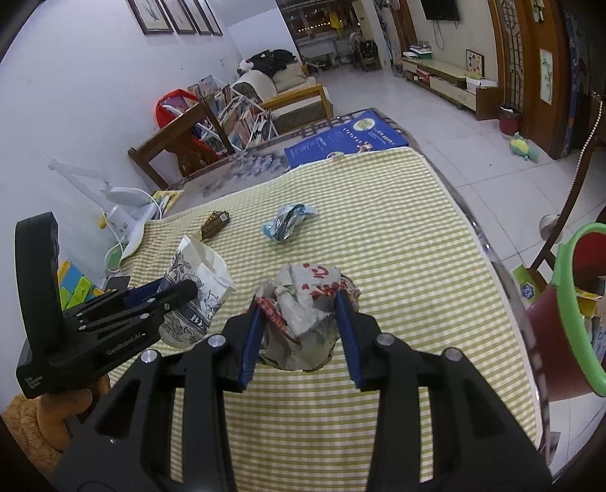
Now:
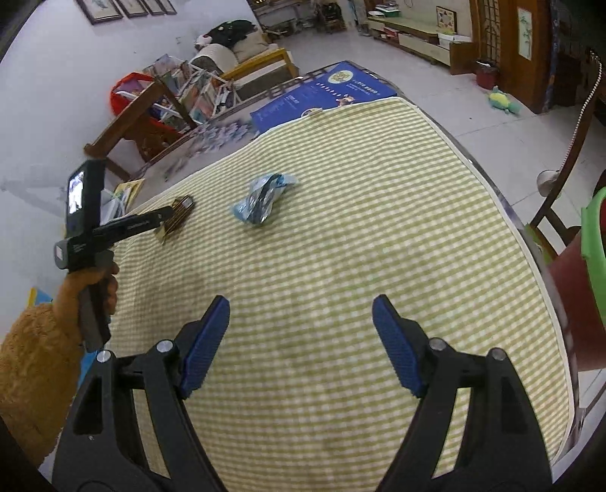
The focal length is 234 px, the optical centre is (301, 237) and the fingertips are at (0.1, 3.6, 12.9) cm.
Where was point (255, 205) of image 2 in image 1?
[281, 226]
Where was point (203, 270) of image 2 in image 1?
[231, 272]
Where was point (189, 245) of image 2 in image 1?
[222, 251]
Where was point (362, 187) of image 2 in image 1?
[366, 221]
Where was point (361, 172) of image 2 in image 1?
[367, 209]
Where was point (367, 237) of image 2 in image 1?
[364, 259]
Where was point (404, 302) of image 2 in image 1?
[387, 318]
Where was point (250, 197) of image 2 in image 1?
[278, 219]
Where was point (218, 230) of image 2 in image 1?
[247, 243]
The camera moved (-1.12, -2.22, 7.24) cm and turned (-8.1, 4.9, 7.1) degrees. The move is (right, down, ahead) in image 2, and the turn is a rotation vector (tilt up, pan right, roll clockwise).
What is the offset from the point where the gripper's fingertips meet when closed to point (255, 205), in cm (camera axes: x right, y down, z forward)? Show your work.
Same point in image 1: (281, 226)
Lens distortion: small
With the camera's turn undone = (281, 226) rotated by (8.1, -4.9, -7.1) degrees = (257, 196)
Shift in y = 196 - 205 = -9 px, too small to triangulate
Estimated depth ≈ 26.5 cm
Right of the camera = (x - centre x) * depth / focal length = (255 - 301) * 26.5 / 234 = -5.2 cm
Down from the camera = (y - centre y) * depth / focal length = (205 - 237) * 26.5 / 234 = -3.6 cm
From the fingertips = (right, down, depth) - fingertips = (-5.2, -3.6, 26.5) - (0.1, 3.6, 12.9) = (-5.3, -7.2, 13.6) cm
Is that point where the fingertips would close? no
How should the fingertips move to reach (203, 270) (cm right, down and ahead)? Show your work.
Same point in image 1: (231, 272)
Lens distortion: small
With the camera's turn undone = (231, 272) rotated by (8.1, -4.9, -7.1) degrees = (213, 249)
Shift in y = 249 - 270 = -21 px
Pixels from centre = 249 - 237 = 12 px
Depth = (focal length * move down - pixels from centre * move ahead) / shift = (234 * (-2.22) - 12 * 7.24) / (-21) = (-519.48 - 86.88) / (-21) = -606.36 / (-21) = 28.9 cm
Right of the camera ≈ -13.1 cm
Down from the camera ≈ 4.4 cm
From the fingertips = (right, down, depth) - fingertips = (-13.1, 4.4, 28.9) - (0.1, 3.6, 12.9) = (-13.2, 0.8, 16.0) cm
Is that point where the fingertips would close? no
